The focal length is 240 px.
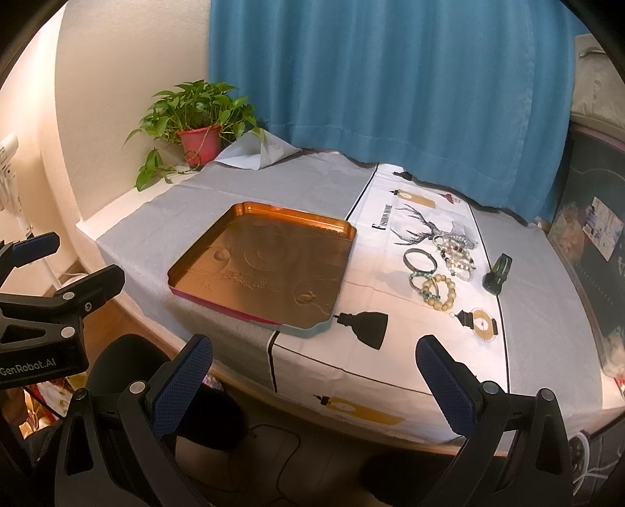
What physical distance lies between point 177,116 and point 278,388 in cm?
75.3

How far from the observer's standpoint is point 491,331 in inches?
11.05

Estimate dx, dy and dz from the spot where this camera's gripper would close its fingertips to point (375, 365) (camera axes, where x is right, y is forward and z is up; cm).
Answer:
(6.9, 12.1, -7.8)

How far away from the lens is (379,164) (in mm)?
758

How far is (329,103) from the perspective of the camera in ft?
2.161

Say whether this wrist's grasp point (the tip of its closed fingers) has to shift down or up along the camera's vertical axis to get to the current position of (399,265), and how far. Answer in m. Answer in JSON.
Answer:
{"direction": "up", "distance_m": 0.034}

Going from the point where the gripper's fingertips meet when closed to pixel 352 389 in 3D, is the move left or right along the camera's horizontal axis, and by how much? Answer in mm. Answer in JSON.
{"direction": "right", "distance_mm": 44}

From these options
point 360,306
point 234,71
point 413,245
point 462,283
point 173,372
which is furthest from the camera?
point 234,71

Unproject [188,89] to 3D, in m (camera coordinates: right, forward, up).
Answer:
(-0.393, 0.532, 0.552)

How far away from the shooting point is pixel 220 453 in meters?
0.505

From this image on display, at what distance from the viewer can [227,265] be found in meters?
0.359

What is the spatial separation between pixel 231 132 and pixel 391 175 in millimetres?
537

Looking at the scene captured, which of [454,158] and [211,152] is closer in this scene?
[454,158]

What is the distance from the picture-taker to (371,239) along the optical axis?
1.414 ft

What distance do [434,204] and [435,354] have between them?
1.953ft

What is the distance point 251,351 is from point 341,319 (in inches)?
4.83

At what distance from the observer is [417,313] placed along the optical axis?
1.007 feet

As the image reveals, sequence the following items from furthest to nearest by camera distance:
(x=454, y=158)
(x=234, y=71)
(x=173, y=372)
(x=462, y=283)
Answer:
(x=234, y=71) → (x=454, y=158) → (x=462, y=283) → (x=173, y=372)

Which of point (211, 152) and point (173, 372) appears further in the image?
point (211, 152)

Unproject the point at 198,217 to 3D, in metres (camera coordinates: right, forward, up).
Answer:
(-0.243, 0.462, 0.099)

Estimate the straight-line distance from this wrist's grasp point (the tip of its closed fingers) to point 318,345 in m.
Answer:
0.150

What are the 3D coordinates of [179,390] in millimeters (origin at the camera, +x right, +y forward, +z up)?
(-53, 75, -50)

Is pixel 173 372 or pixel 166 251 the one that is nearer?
pixel 173 372

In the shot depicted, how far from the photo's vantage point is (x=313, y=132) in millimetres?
723

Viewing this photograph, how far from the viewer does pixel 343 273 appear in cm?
35.2

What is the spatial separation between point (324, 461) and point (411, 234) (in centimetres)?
64.8

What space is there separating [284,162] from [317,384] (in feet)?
2.217
